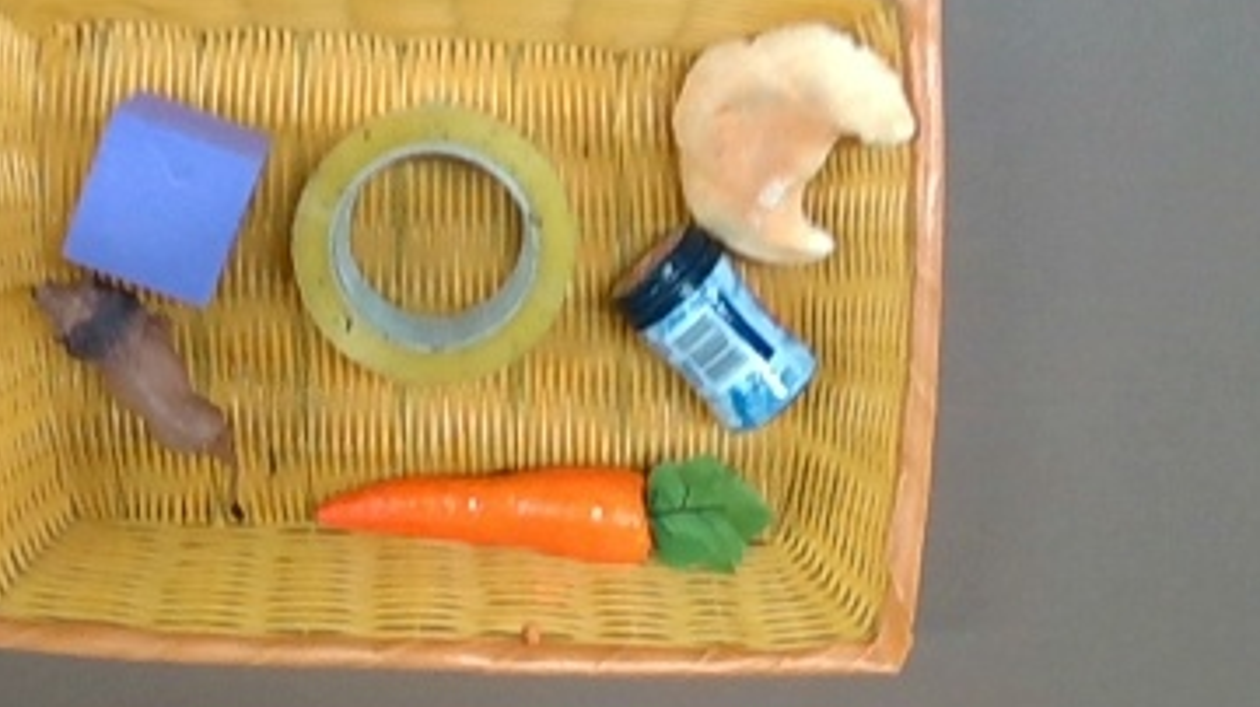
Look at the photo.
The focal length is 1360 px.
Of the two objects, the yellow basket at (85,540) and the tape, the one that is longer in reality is the yellow basket.
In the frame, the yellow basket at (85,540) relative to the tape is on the left.
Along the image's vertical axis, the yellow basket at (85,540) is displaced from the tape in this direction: down.
